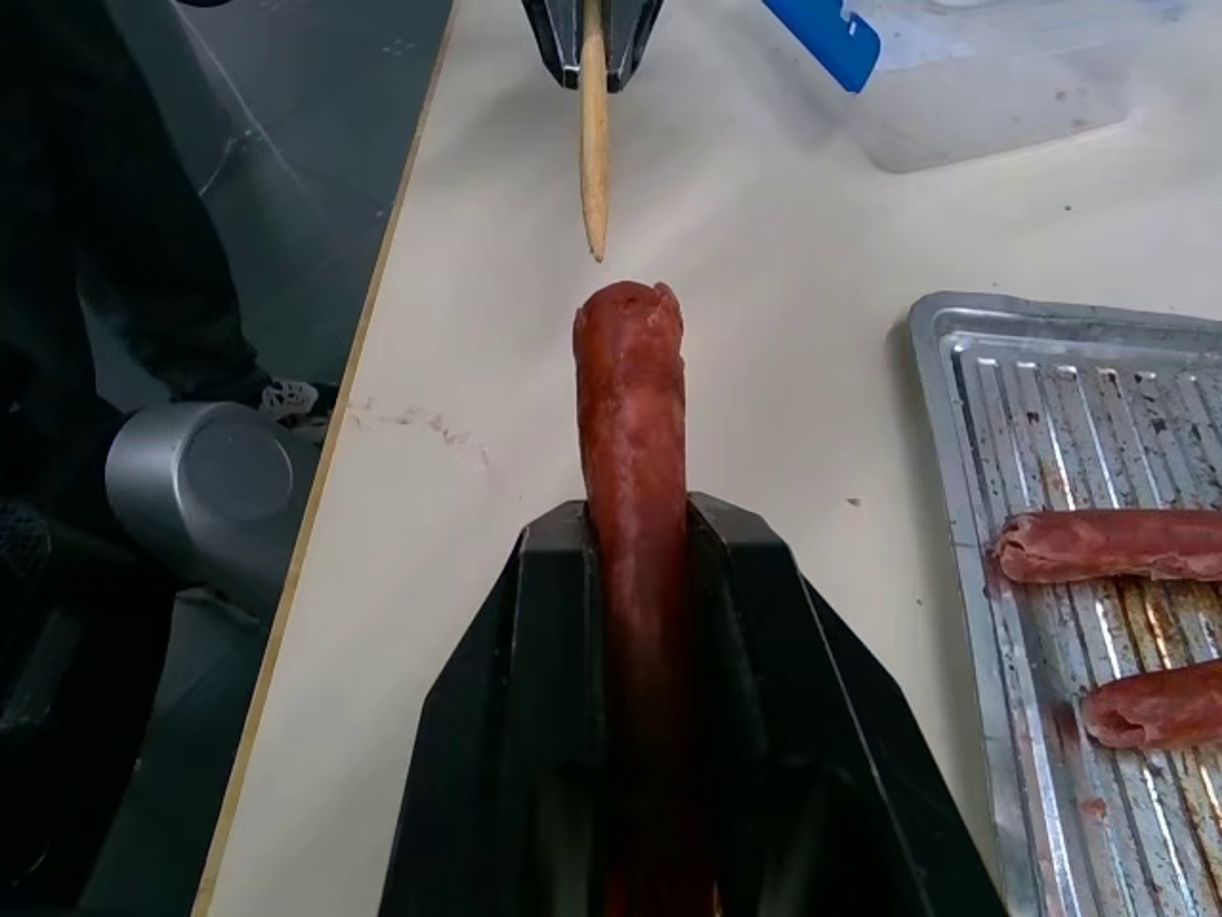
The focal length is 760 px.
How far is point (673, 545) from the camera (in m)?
0.083
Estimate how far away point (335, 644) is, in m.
0.194
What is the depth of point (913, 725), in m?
0.062
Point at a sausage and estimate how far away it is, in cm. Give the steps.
Pixel: (1072, 545)
Opposite edges: (1107, 511), (1107, 575)
Size in pixels = 575 - 511 = 64 px
True size ≈ 1.6 cm
Distance from the camera = focal length * true size / size in pixels = 760 * 1.6 / 64 = 19.0 cm
